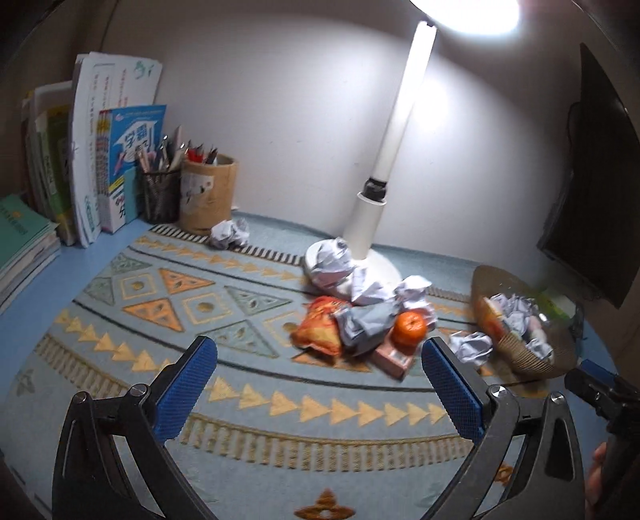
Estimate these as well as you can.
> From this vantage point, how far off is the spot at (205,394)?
17.5 cm
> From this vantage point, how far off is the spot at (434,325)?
25.4 cm
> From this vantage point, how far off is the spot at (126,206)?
32.8 cm
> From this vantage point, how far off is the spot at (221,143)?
37.7 cm
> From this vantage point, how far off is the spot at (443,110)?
32.4 cm
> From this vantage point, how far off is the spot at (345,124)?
35.8 cm
